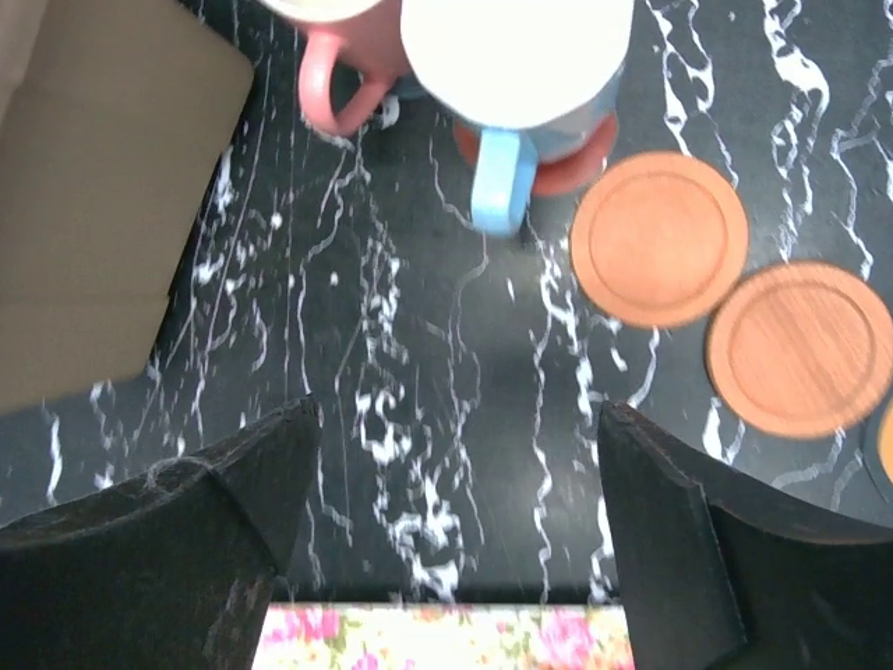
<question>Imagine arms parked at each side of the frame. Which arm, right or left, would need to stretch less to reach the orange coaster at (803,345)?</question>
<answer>right</answer>
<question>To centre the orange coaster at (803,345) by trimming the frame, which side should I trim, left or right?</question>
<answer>left</answer>
